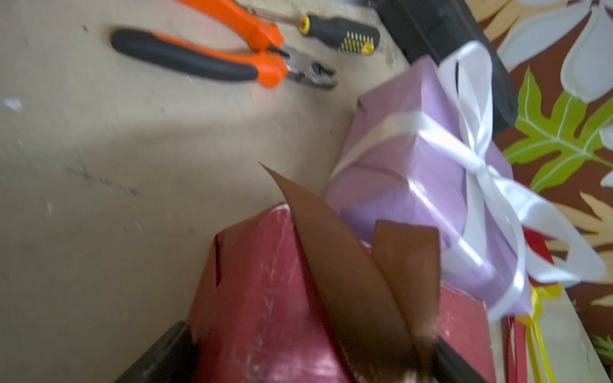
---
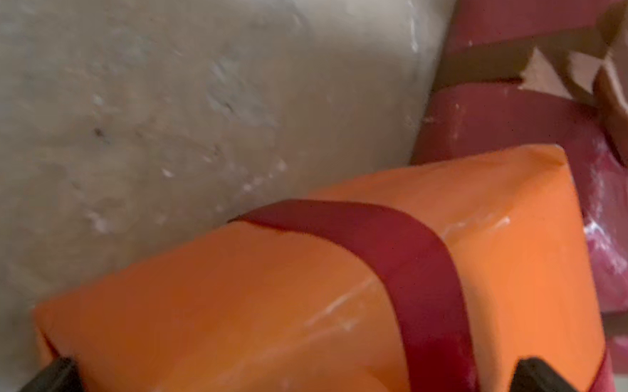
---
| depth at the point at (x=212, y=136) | 15.2 cm |
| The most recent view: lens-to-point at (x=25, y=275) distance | 12.0 cm |
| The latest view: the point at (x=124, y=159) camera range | 13.5 cm |
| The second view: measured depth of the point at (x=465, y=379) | 10.5 cm |
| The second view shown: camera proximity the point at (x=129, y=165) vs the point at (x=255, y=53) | the point at (x=129, y=165) |
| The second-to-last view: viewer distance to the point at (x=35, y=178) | 11.0 cm |
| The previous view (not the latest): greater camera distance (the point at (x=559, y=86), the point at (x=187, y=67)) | the point at (x=559, y=86) |
